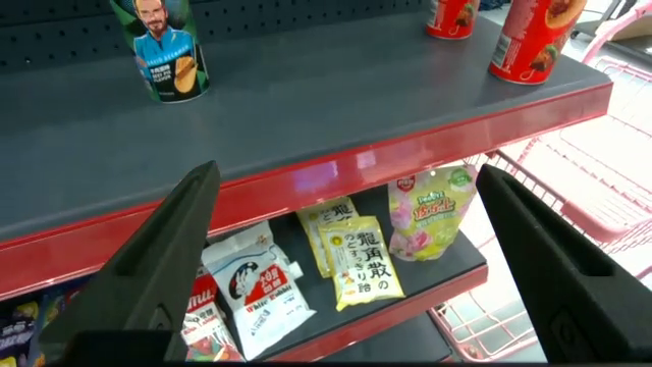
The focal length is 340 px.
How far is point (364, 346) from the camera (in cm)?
95.3
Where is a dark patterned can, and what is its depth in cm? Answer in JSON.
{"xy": [460, 21], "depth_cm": 45.9}
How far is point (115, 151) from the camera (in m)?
0.298
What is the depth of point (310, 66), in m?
0.414
